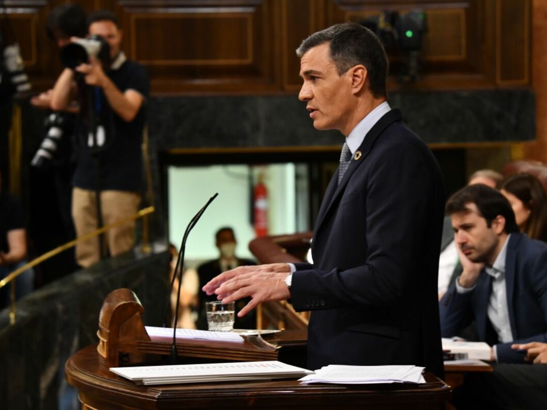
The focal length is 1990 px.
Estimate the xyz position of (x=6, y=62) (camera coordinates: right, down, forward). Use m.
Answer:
(-1.66, -0.89, 12.37)

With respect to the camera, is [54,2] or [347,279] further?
[54,2]

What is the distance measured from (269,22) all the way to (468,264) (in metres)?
8.30

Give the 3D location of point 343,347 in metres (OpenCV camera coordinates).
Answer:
(0.14, 0.28, 3.98)

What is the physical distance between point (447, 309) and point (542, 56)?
815cm

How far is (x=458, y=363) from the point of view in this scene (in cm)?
570

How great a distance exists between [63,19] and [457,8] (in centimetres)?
511

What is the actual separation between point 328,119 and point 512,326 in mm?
2745

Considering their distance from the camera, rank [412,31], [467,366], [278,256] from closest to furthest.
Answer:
[467,366] → [278,256] → [412,31]

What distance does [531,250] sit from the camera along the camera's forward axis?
6.79 metres

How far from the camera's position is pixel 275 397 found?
11.4 feet

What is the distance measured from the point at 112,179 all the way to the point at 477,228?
3.83 m

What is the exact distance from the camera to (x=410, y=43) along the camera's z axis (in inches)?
563

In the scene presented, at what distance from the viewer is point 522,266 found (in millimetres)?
6749

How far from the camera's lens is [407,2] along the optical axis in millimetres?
14928

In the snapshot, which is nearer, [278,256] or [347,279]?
[347,279]

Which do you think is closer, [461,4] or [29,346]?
[29,346]

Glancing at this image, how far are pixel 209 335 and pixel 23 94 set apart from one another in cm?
1015

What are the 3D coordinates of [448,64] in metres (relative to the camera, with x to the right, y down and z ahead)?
(1.34, -1.08, 15.26)

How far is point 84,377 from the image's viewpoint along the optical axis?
379 cm

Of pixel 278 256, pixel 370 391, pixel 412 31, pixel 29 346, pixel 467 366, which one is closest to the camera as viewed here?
pixel 370 391

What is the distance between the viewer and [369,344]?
394cm

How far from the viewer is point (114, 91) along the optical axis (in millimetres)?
9869
